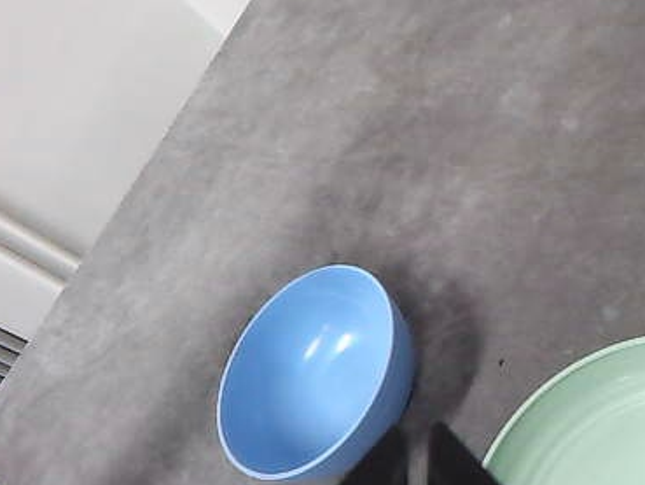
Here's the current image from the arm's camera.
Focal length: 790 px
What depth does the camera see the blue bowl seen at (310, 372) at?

52.1 centimetres

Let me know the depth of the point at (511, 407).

41.6 centimetres

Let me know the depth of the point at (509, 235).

48.1 centimetres

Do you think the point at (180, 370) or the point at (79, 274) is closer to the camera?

the point at (180, 370)

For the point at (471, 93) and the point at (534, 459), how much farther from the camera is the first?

19.9 centimetres

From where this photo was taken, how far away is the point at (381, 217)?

57.2 centimetres

